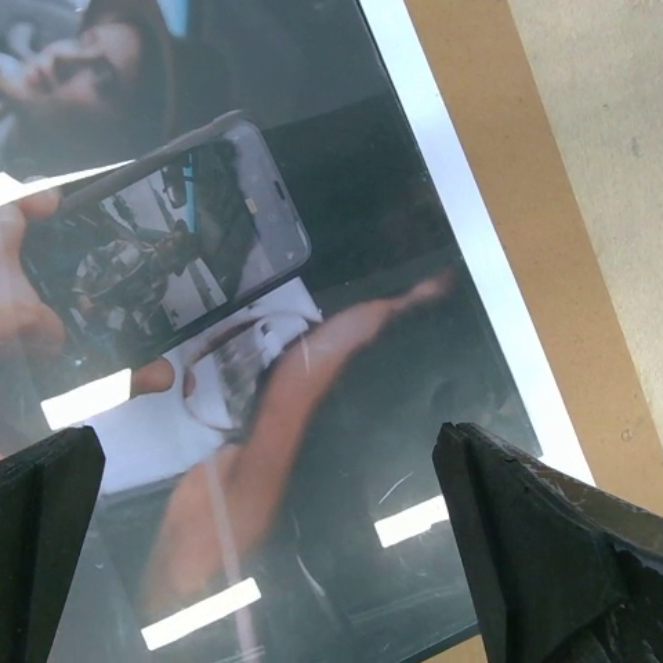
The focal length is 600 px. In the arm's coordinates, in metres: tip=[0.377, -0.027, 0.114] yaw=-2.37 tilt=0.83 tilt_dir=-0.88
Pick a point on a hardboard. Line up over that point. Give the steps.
Hardboard: at (467, 31)
Spot straight below the gripper: (261, 395)
Gap right in the image: about 0.084 m
Gap up in the image: about 0.152 m
Image right, in the arm's axes = (cos(yaw), sin(yaw)) = (cos(-2.37), sin(-2.37)) = (-0.717, -0.697)
Image up, in the arm's axes = (-sin(yaw), cos(yaw)) = (0.697, -0.717)
Move = gap right * image right + gap up * image up = 0.084 * (-0.717, -0.697) + 0.152 * (0.697, -0.717) = (0.046, -0.168) m
Target = tip + move = (0.377, -0.027) + (0.046, -0.168) = (0.423, -0.195) m
Distance to move = sqrt(0.046^2 + (-0.168)^2) = 0.174 m
Lined up already (within 0.02 m)? 0.174 >= 0.02, so no
